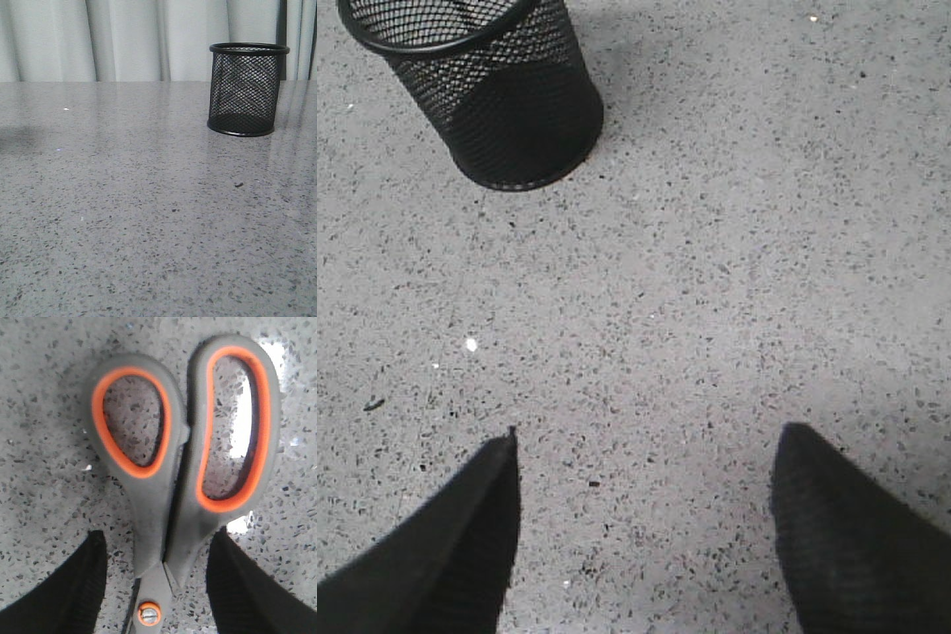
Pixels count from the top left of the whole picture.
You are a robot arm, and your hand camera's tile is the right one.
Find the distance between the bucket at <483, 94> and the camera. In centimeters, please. I'd say 25.9cm.
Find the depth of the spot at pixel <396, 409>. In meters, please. About 0.282m.
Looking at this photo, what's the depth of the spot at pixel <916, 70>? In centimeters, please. 29.9cm, roughly.
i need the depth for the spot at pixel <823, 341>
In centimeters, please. Approximately 25.7cm.
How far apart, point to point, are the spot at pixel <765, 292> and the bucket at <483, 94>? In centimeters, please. 14.0cm or so.
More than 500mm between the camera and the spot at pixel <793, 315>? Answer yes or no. no
